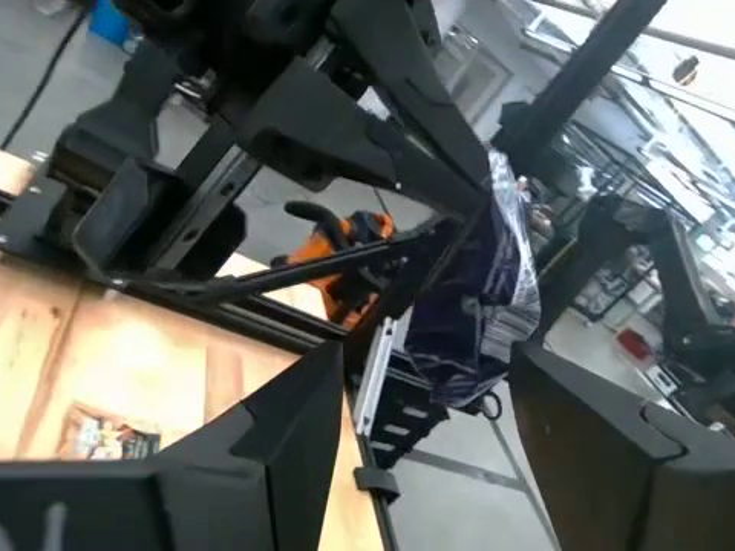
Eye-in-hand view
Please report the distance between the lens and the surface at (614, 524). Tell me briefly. From the lens, the surface at (614, 524) is about 6.6 centimetres away.
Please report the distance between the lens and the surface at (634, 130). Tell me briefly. From the lens, the surface at (634, 130) is about 459.8 centimetres away.
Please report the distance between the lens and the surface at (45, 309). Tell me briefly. From the lens, the surface at (45, 309) is about 47.1 centimetres away.
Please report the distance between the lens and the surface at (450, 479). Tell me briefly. From the lens, the surface at (450, 479) is about 211.5 centimetres away.
